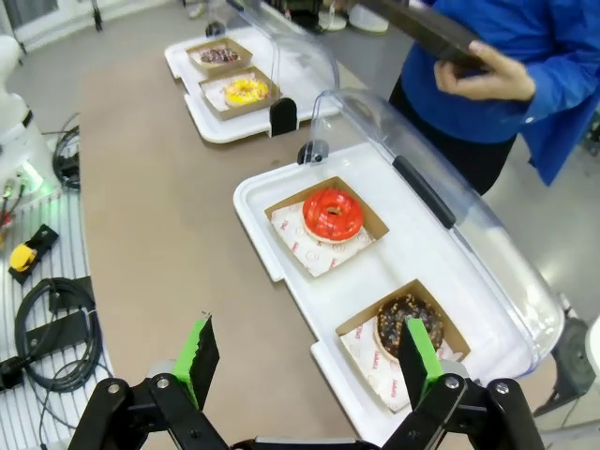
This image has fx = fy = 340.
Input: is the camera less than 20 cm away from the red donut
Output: nope
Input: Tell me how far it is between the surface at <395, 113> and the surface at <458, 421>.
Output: 43 cm
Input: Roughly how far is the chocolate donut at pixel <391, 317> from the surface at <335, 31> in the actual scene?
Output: 313 cm
